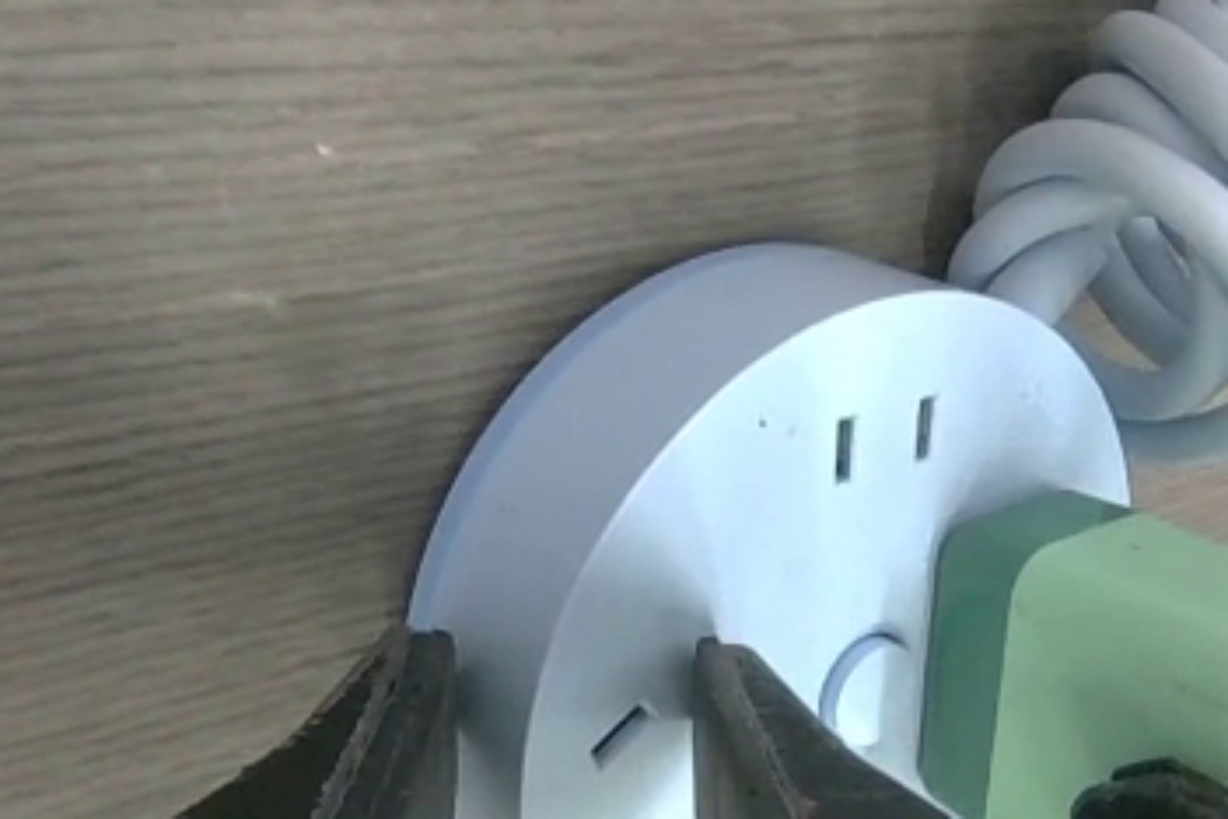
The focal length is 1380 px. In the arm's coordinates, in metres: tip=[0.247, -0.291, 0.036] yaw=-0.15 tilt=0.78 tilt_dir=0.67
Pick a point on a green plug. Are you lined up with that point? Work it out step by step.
Green plug: pixel (1107, 638)
Going straight down, the gripper lands at: (570, 672)
Offset right in the picture ≈ 0.050 m
Offset up in the picture ≈ 0.003 m
Picture right, in the arm's axes = (cos(yaw), sin(yaw)) = (cos(-0.15), sin(-0.15)) = (0.989, -0.149)
Picture up, in the arm's axes = (-sin(yaw), cos(yaw)) = (0.149, 0.989)
Move = offset right · picture right + offset up · picture up = 0.050 · (0.989, -0.149) + 0.003 · (0.149, 0.989) = (0.050, -0.004) m
Target = tip + move = (0.247, -0.291) + (0.050, -0.004) = (0.297, -0.295) m
Length of the move = √(0.050² + (-0.004)²) = 0.050 m
Lined up (within 0.02 m)? 0.050 ≥ 0.02, so no
